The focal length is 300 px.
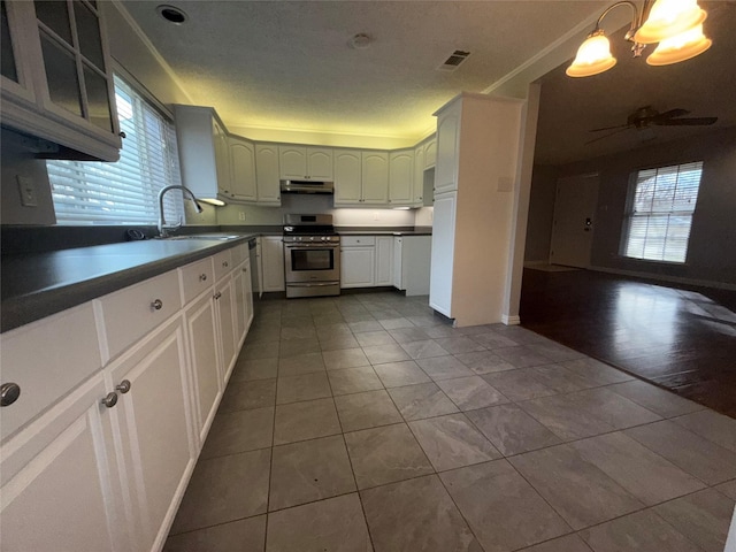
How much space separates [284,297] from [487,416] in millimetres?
3151

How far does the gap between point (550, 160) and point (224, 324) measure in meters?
7.66

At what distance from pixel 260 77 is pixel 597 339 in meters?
3.99

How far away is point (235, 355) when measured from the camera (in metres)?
2.01

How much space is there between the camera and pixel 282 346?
2.48 m

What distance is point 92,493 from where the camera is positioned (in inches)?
23.3

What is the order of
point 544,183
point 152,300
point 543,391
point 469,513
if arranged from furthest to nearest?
point 544,183
point 543,391
point 469,513
point 152,300

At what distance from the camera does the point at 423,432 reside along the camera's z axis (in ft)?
4.83

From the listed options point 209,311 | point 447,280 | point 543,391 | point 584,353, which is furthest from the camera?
point 447,280

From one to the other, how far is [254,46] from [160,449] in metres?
2.85

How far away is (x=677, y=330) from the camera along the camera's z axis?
2830 mm

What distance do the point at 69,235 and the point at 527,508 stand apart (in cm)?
222

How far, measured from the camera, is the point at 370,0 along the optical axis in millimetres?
1925

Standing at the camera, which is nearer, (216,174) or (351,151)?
(216,174)

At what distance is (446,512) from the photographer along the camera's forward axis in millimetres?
1073

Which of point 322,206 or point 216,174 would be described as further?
point 322,206

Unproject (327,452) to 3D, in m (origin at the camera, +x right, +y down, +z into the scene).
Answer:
(-0.19, 0.80, 1.35)

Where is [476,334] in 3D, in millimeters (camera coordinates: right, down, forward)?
(1013, 541, 2766)

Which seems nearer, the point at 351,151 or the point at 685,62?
the point at 685,62

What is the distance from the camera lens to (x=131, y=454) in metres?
0.74

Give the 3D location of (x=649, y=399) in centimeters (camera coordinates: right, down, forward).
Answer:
(165, 72, 174)

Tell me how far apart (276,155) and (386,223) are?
1956 millimetres

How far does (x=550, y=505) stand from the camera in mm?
1101
